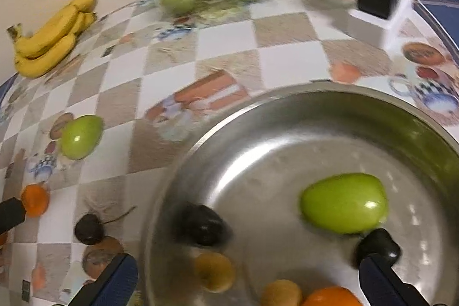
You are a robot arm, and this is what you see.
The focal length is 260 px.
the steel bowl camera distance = 15.4 cm
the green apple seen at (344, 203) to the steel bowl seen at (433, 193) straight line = 8.0 cm
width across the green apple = 3.6 cm
